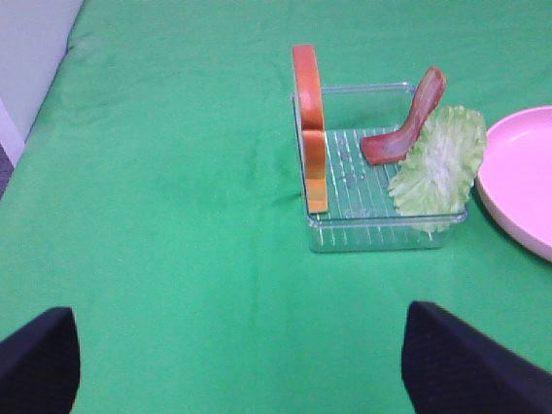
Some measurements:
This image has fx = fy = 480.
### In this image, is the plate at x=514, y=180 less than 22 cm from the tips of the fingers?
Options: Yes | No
No

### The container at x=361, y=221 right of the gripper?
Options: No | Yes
Yes

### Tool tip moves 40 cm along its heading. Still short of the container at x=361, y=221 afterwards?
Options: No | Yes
No

